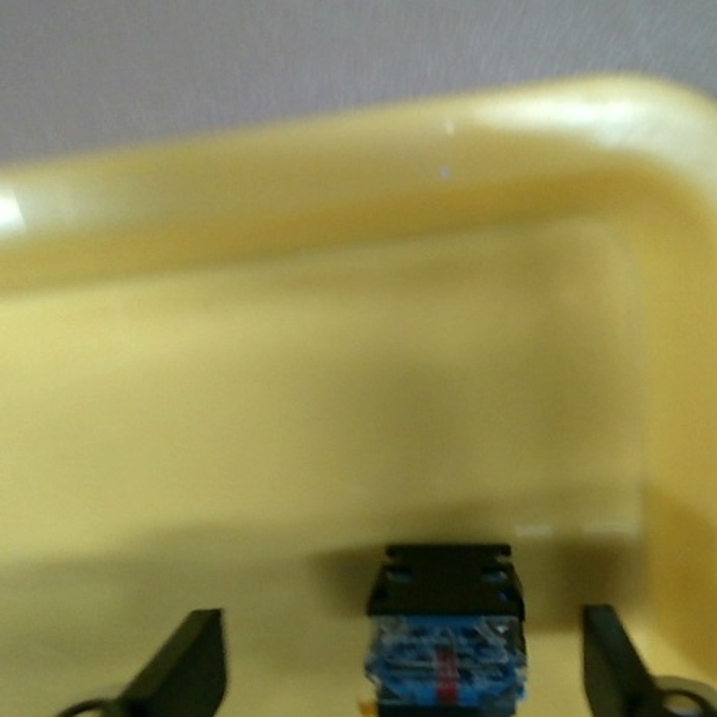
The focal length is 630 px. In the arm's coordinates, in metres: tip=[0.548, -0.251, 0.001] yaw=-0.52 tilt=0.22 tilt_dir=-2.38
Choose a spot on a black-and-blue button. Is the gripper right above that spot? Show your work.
Black-and-blue button: at (445, 649)
Going straight down, the gripper lands at: (403, 620)
Gap right in the picture ≈ 0.012 m
Gap up in the picture ≈ 0.008 m (measured parallel to the ground, though from here the point appears below the landing spot)
Picture right, in the arm's axes = (cos(yaw), sin(yaw)) = (cos(-0.52), sin(-0.52)) = (0.868, -0.497)
Picture up, in the arm's axes = (-sin(yaw), cos(yaw)) = (0.497, 0.868)
Move = gap right × picture right + gap up × picture up = 0.012 × (0.868, -0.497) + 0.008 × (0.497, 0.868) = (0.014, 0.001) m
Goal = tip + move = (0.548, -0.251) + (0.014, 0.001) = (0.562, -0.250) m
Length of the move = √(0.014² + 0.001²) = 0.014 m
Lined up (within 0.02 m)? 0.014 < 0.02, so yes
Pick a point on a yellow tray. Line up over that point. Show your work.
Yellow tray: at (409, 179)
Going straight down, the gripper lands at: (403, 620)
Gap right in the picture ≈ 0.006 m
Gap up in the picture ≈ 0.110 m
Picture right, in the arm's axes = (cos(yaw), sin(yaw)) = (cos(-0.52), sin(-0.52)) = (0.868, -0.497)
Picture up, in the arm's axes = (-sin(yaw), cos(yaw)) = (0.497, 0.868)
Move = gap right × picture right + gap up × picture up = 0.006 × (0.868, -0.497) + 0.110 × (0.497, 0.868) = (0.060, 0.092) m
Goal = tip + move = (0.548, -0.251) + (0.060, 0.092) = (0.608, -0.159) m
Length of the move = √(0.060² + 0.092²) = 0.110 m
Lined up to begin with (within 0.02 m)? 0.110 ≥ 0.02, so no
